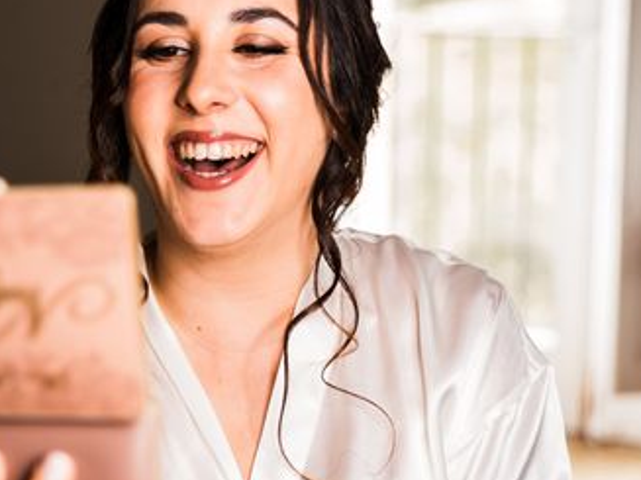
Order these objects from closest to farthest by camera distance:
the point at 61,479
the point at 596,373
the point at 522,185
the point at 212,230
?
the point at 61,479
the point at 212,230
the point at 596,373
the point at 522,185

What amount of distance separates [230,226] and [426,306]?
8.4 inches

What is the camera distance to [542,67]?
4.76 meters

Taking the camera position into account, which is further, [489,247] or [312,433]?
[489,247]

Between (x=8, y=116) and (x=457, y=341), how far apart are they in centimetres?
303

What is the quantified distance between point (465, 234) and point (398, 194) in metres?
0.37

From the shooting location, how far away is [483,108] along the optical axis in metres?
4.86

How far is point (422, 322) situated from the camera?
3.35 ft

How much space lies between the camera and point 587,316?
135 inches

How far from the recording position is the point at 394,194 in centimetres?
459

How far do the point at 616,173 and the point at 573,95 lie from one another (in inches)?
9.6

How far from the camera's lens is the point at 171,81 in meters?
0.89

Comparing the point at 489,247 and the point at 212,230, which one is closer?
the point at 212,230

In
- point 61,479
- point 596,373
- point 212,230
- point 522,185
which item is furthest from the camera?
point 522,185

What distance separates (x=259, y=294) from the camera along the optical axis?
1.01 metres

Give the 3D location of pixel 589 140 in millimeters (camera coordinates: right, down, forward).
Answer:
(742, -279, 3298)

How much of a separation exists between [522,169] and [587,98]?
162 cm

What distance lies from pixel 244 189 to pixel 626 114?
2.50 meters

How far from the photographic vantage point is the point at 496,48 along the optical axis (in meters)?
4.79

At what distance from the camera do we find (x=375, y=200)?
3.52 m

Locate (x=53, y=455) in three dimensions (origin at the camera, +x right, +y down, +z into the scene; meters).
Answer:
(-0.12, 0.10, 0.52)

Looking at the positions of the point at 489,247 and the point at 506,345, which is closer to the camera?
the point at 506,345

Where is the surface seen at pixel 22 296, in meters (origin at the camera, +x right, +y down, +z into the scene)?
(-0.13, 0.03, 0.51)
